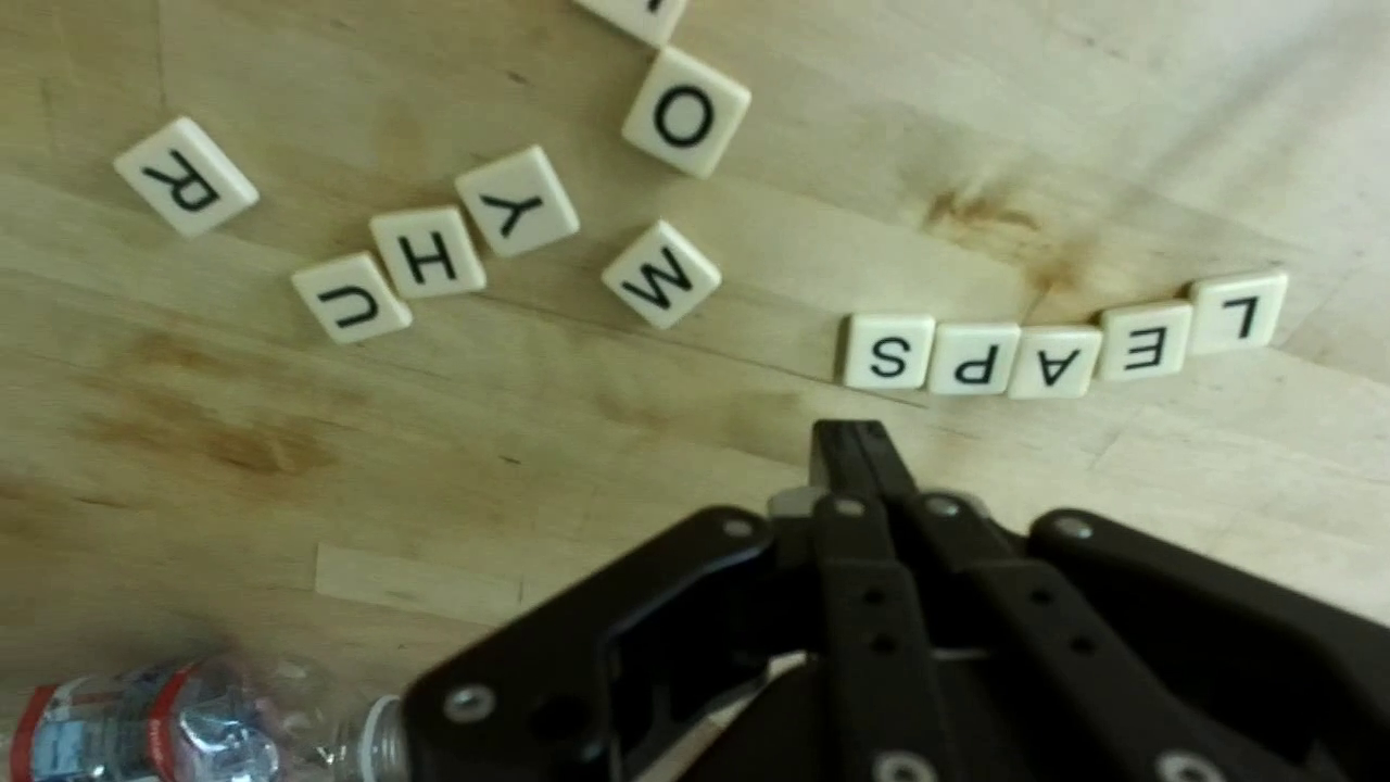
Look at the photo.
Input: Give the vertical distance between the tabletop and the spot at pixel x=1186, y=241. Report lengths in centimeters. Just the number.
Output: 0.0
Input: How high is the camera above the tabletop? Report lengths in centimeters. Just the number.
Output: 15.2
